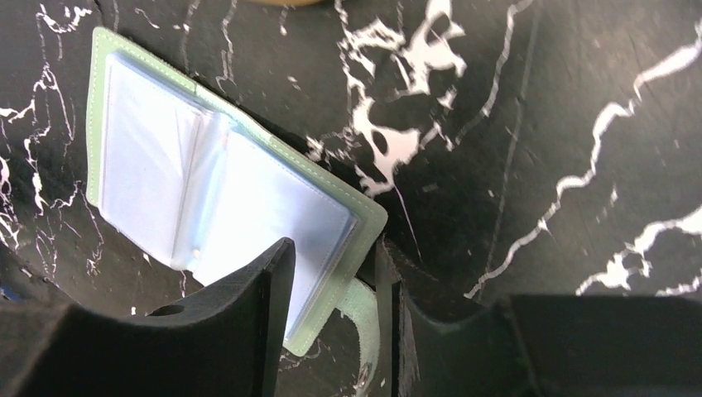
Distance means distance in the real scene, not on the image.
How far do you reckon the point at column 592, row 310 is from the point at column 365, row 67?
114 millimetres

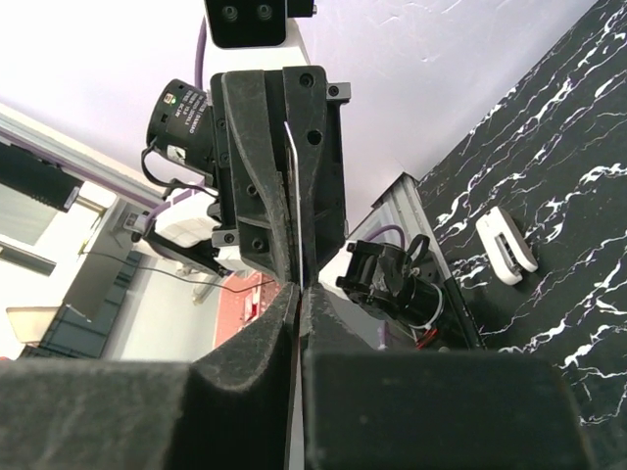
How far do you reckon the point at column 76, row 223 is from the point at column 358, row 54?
2849 millimetres

